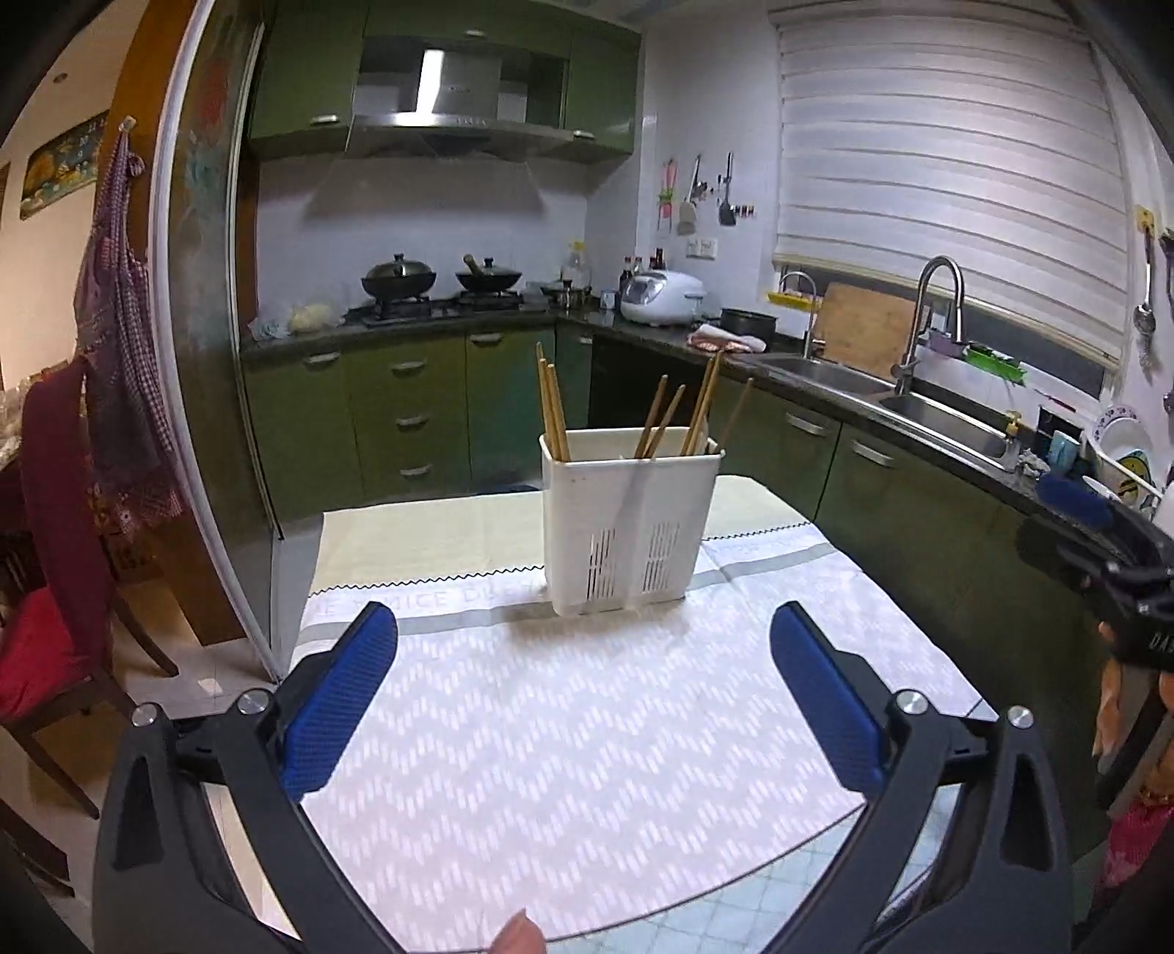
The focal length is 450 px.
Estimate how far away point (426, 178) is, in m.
1.698
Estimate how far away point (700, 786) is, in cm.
25.1
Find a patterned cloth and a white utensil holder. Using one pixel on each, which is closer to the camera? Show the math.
Patterned cloth: pixel (588, 748), depth ≈ 28.0 cm
White utensil holder: pixel (631, 522), depth ≈ 36.1 cm
Comparison: 28.0 < 36.1
Closer: patterned cloth
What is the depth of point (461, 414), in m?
1.788
